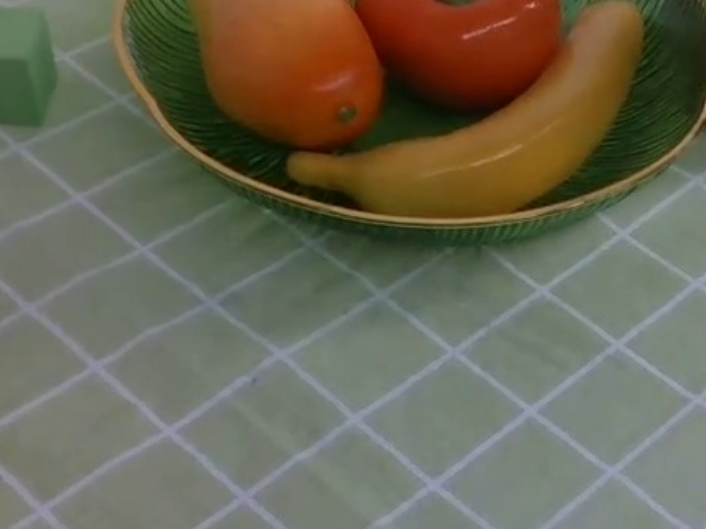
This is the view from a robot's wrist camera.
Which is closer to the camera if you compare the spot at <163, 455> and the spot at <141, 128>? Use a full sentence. Looking at the spot at <163, 455> and the spot at <141, 128>, the camera sits closer to the spot at <163, 455>.
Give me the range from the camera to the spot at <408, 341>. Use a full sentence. The spot at <408, 341> is at a depth of 0.550 metres.
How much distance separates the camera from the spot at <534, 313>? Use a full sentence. The camera is separated from the spot at <534, 313> by 0.562 metres.
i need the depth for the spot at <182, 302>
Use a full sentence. The estimated depth of the spot at <182, 302> from the camera is 0.565 metres.
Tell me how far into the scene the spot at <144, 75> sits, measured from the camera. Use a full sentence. The z-distance from the camera to the spot at <144, 75> is 0.591 metres.
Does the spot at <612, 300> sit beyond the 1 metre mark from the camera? no
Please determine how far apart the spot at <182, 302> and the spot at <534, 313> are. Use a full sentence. The segment joining the spot at <182, 302> and the spot at <534, 313> has a length of 0.135 metres.
